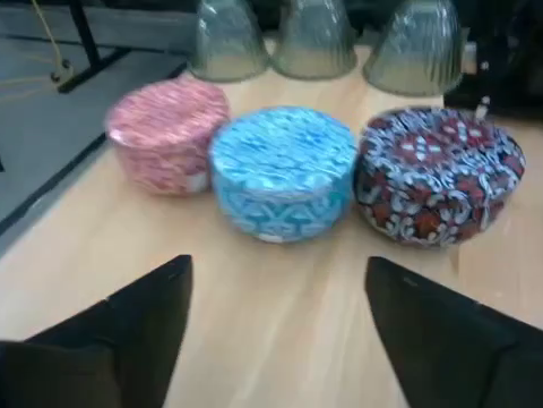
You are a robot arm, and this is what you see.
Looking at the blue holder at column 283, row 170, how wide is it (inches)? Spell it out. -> Two inches.
